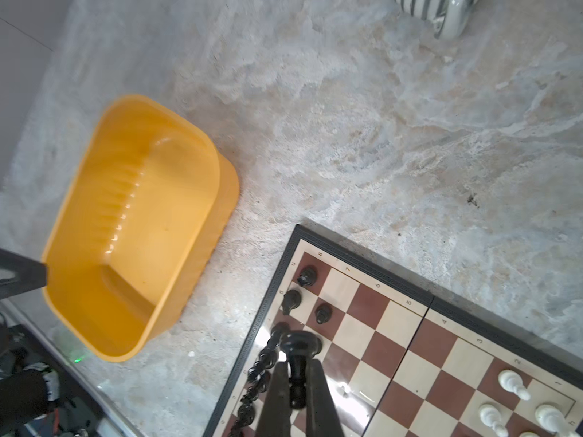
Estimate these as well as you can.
Input: please estimate depth for the point at (521, 130)
Answer in inches.
Output: Roughly 8.7 inches
Input: Measure how far the point at (376, 345) and the point at (237, 69) are from each other. Answer in inches.
Output: Roughly 12.9 inches
Input: Distance from camera: which is greater, the point at (557, 115) or the point at (151, 175)?
Output: The point at (151, 175)
Input: Compute the depth of the point at (376, 345) in camera coordinates. Answer in inches.
Output: Roughly 8.9 inches
Input: When you look at this picture and think about how far things are from the camera, which would you say is nearer, the point at (15, 123) or the point at (277, 145)?
Output: The point at (277, 145)
